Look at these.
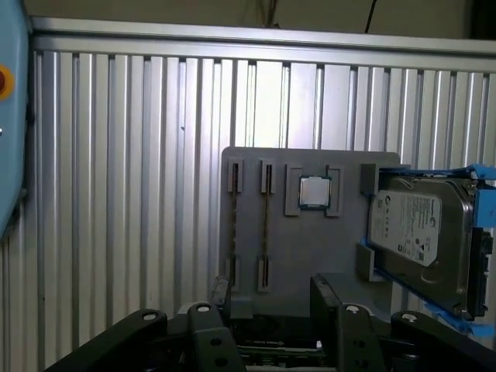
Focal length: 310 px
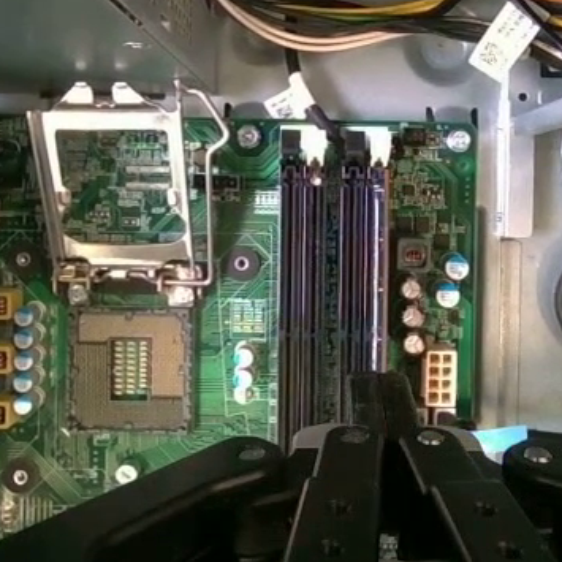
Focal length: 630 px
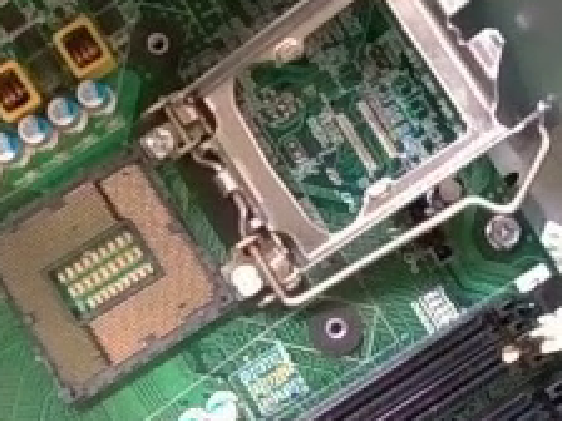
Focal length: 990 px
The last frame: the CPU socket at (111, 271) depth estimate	21.8 centimetres
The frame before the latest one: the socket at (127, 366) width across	4.0 centimetres
